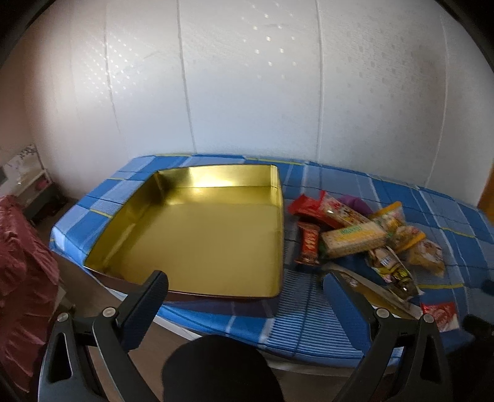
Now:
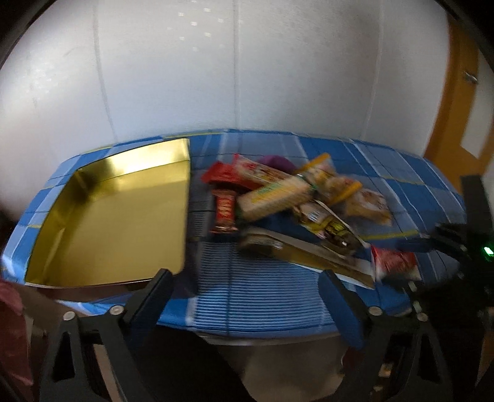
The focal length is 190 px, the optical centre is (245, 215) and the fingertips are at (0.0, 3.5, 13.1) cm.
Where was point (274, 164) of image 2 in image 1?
[354, 206]
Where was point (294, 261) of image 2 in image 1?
[366, 300]
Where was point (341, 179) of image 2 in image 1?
[409, 228]
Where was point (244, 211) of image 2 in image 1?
[329, 249]
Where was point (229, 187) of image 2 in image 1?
[313, 221]
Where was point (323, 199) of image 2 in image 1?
[392, 245]
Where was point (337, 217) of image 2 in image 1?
[402, 264]
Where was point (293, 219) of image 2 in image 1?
[367, 261]
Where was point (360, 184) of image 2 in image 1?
[424, 235]
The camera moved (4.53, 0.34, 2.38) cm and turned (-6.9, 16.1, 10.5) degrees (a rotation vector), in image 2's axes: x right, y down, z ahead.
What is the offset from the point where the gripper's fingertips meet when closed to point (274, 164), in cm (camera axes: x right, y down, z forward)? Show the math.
Same point in image 1: (354, 206)
Lens distortion: too large to triangulate
Depth by eye ≈ 29.6 cm
Right of the camera ≈ 4.7 cm
Down from the camera ≈ -8.2 cm
Offset = (right, down, depth) - fingertips = (4.7, -8.2, 29.6) - (0.0, 3.5, 13.1) = (4.7, -11.7, 16.5) cm
Between the fingers? no
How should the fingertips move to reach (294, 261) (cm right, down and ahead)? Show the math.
Same point in image 1: (366, 300)
Lens distortion: too large to triangulate
Depth by eye ≈ 20.0 cm
Right of the camera ≈ 5.4 cm
Down from the camera ≈ 5.0 cm
Offset = (right, down, depth) - fingertips = (5.4, 5.0, 20.0) - (0.0, 3.5, 13.1) = (5.4, 1.5, 6.9) cm
Between the fingers? no
